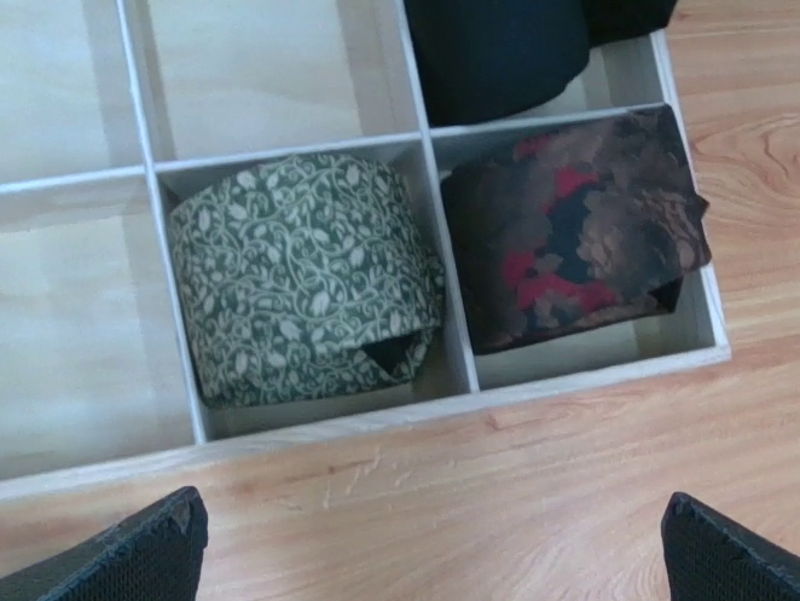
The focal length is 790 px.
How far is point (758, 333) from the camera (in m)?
0.395
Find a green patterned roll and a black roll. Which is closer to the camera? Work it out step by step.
Green patterned roll: at (305, 259), depth: about 26.6 cm
Black roll: at (498, 13), depth: about 29.8 cm
Compare the depths: 26.6 < 29.8
Answer: green patterned roll
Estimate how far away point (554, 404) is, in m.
0.374
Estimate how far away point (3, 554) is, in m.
0.329
